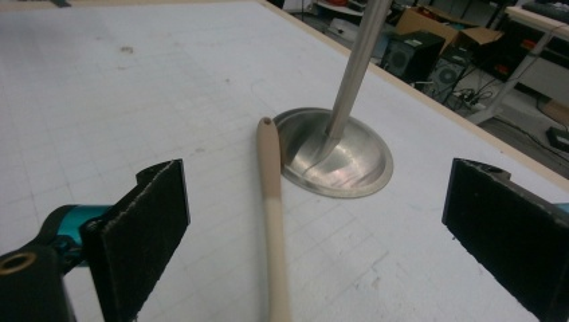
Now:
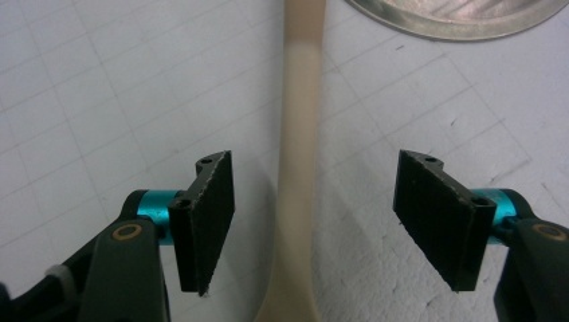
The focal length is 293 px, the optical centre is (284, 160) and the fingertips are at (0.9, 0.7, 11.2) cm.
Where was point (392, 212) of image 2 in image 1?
[327, 282]
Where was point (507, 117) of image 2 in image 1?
[374, 232]
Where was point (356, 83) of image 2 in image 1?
[299, 218]
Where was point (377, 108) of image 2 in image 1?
[311, 230]
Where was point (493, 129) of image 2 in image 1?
[368, 238]
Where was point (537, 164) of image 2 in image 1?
[392, 253]
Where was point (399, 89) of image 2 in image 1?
[321, 220]
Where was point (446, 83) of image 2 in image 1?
[343, 217]
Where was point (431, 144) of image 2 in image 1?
[341, 247]
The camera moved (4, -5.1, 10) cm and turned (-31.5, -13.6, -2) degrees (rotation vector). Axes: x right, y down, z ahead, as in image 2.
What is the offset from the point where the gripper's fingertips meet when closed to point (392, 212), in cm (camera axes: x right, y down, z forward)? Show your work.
Same point in image 1: (327, 282)
Lens distortion: small
Corrected for the turn = (327, 282) rotated by (31.5, 13.6, 2) degrees = (396, 118)
Parallax in y = 118 - 212 = -94 px
Pixels from centre = 118 - 160 = -42 px
Depth = (focal length * move down - pixels from centre * move ahead) / parallax = (293 * (-5.1) - (-42) * 10) / (-94) = (-1494.3 - (-420)) / (-94) = -1074.3 / (-94) = 11.4 cm
Right of the camera = (x - centre x) * depth / focal length = (392 - 284) * 11.4 / 293 = 4.2 cm
Down from the camera = (y - centre y) * depth / focal length = (212 - 160) * 11.4 / 293 = 2.0 cm
Offset = (right, down, depth) - fingertips = (4.2, 2.0, 11.4) - (0.9, 0.7, 11.2) = (3.3, 1.3, 0.2) cm
Between the fingers? maybe
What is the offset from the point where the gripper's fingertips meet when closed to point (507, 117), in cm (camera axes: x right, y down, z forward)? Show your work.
Same point in image 1: (374, 232)
Lens distortion: small
Corrected for the turn = (374, 232) rotated by (31.5, 13.6, 2) degrees = (462, 70)
Parallax in y = 70 - 117 = -47 px
Pixels from centre = 70 - 160 = -90 px
Depth = (focal length * move down - pixels from centre * move ahead) / parallax = (293 * (-5.1) - (-90) * 10) / (-47) = (-1494.3 - (-900)) / (-47) = -594.3 / (-47) = 12.6 cm
Right of the camera = (x - centre x) * depth / focal length = (507 - 284) * 12.6 / 293 = 9.6 cm
Down from the camera = (y - centre y) * depth / focal length = (117 - 160) * 12.6 / 293 = -1.8 cm
Offset = (right, down, depth) - fingertips = (9.6, -1.8, 12.6) - (0.9, 0.7, 11.2) = (8.7, -2.5, 1.4) cm
Between the fingers? no
